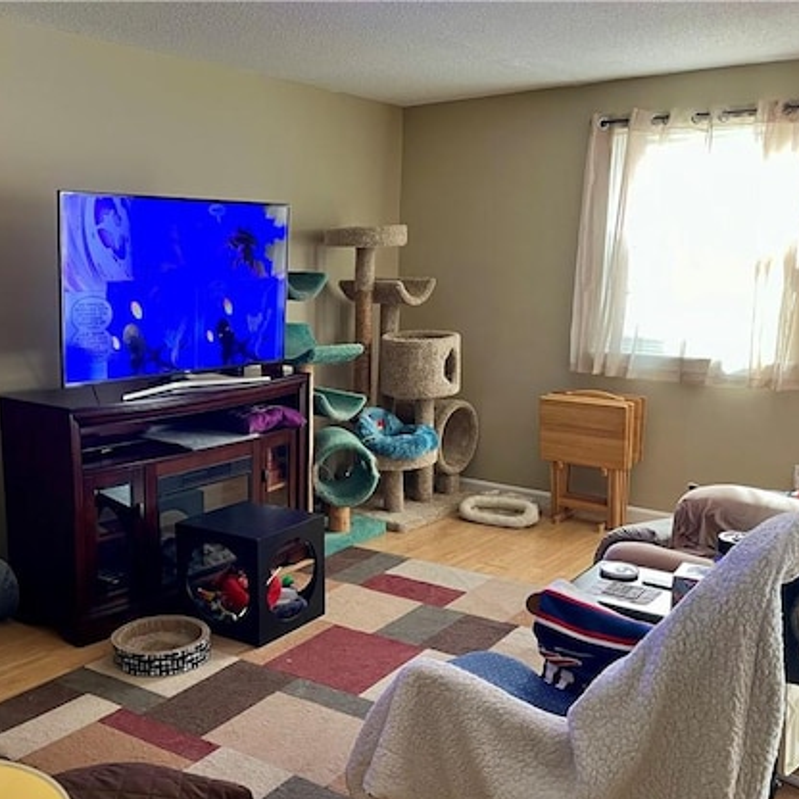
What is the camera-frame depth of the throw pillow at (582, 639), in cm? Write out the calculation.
Opposite edges: (526, 599), (632, 650)
Physical size parallel to the image plane: about 25.1 cm
Size in the image = sqrt((632 - 526)^2 + (650 - 599)^2) = 118 px
Focal length: about 930 px
Depth = focal length * physical size / size in the image = 930 * 25.1 / 118 = 197.8 cm
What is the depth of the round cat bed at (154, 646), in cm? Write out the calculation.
Opposite edges: (111, 652), (211, 639)
Physical size parallel to the image plane: about 33.9 cm
Size in the image = sqrt((211 - 111)^2 + (652 - 639)^2) = 101 px
Depth = focal length * physical size / size in the image = 930 * 33.9 / 101 = 312.1 cm
